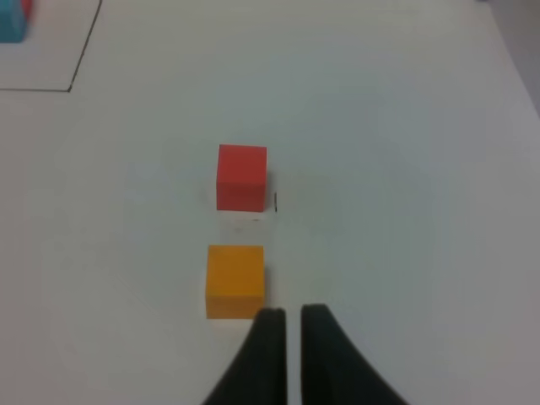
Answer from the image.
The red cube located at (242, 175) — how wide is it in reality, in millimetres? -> 39 mm.
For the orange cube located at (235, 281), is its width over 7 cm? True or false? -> False.
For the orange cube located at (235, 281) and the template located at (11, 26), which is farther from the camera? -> The template.
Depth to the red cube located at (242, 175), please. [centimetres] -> 41.1 cm.
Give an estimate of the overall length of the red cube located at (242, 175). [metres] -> 0.055 m.
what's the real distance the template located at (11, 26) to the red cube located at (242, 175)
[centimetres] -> 31.6 cm.
